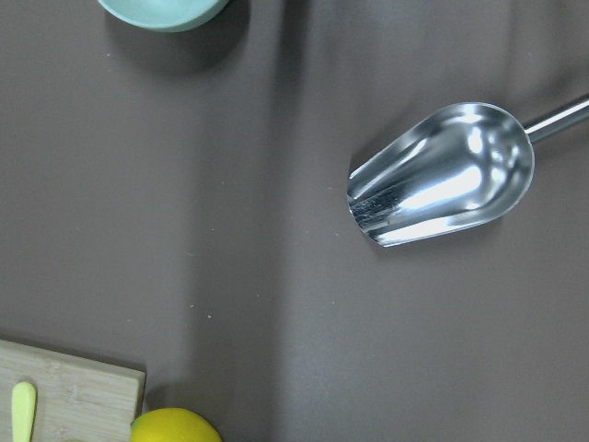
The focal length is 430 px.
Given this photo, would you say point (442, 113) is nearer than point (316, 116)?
Yes

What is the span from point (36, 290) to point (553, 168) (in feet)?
1.620

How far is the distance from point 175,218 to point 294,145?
0.427 ft

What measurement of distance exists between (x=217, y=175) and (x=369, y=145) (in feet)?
0.462

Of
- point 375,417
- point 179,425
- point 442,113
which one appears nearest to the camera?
point 442,113

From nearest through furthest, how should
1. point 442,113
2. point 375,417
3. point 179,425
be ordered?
point 442,113 → point 179,425 → point 375,417

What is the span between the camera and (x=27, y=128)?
0.406 meters

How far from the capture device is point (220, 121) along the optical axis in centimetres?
38.9

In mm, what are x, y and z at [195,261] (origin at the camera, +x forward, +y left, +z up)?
(401, 94, -40)

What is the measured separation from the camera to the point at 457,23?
0.365m

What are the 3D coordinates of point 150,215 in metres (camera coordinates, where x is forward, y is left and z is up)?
(0.401, 0.137, 0.004)

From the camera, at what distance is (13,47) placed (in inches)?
15.79

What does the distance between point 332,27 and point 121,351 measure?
362mm

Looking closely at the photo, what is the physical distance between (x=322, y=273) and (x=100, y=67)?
28.0 centimetres

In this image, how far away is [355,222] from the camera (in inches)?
15.14

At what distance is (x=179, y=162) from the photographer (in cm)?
39.5

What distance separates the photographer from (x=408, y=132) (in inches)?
13.51

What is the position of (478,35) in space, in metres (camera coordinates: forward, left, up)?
(0.364, -0.156, 0.158)

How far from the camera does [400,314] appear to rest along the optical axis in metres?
0.388

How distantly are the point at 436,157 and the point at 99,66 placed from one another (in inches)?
12.38

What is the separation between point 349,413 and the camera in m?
0.399

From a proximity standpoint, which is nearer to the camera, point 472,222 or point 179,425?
point 472,222

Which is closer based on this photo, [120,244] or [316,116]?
[316,116]
